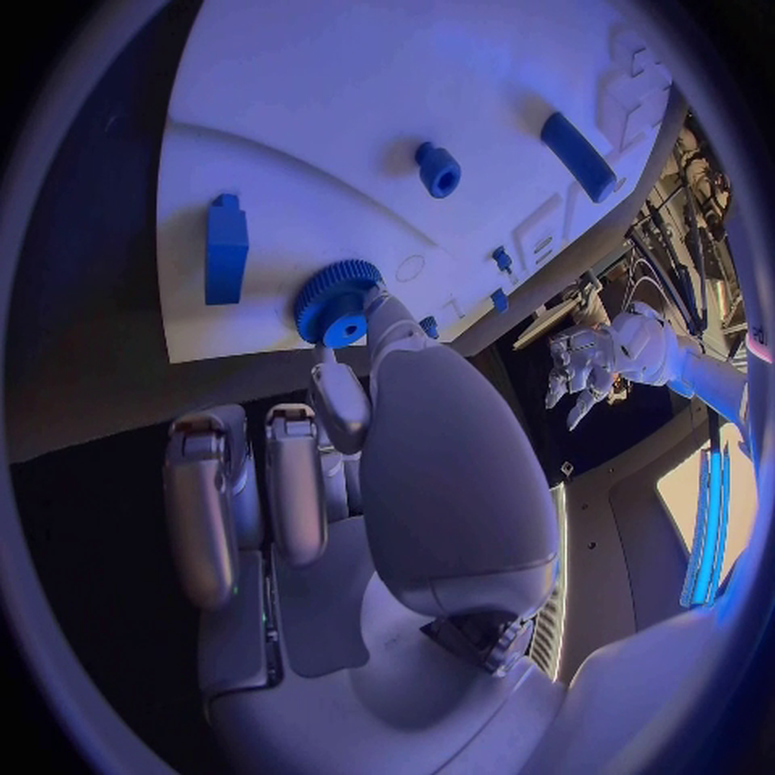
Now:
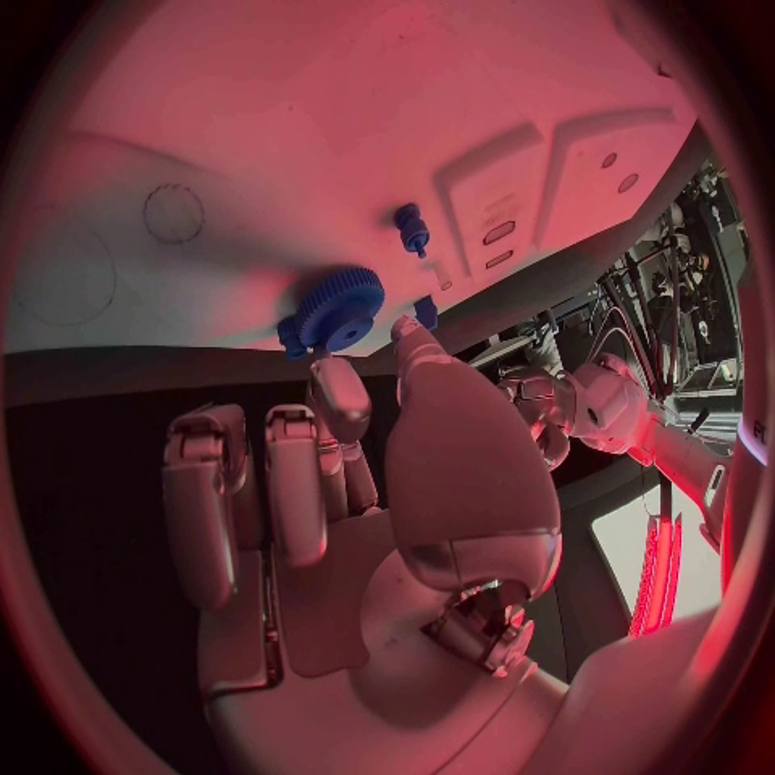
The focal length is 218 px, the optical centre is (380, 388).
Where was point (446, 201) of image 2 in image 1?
[516, 239]
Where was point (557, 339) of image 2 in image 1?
[602, 297]
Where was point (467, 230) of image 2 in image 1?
[526, 249]
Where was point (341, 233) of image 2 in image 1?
[468, 266]
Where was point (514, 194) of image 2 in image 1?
[549, 225]
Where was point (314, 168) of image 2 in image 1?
[467, 242]
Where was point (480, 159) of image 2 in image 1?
[533, 218]
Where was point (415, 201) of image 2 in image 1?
[502, 243]
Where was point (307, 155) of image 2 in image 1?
[467, 237]
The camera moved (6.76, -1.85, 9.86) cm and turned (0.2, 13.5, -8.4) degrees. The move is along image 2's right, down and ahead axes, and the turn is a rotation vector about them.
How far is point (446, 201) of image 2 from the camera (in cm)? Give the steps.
Match in image 1: (516, 239)
Lens distortion: too large to triangulate
Estimated depth ≈ 9.2 cm
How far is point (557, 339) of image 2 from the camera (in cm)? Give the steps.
Match in image 1: (602, 297)
Lens distortion: too large to triangulate
Estimated depth ≈ 121.3 cm
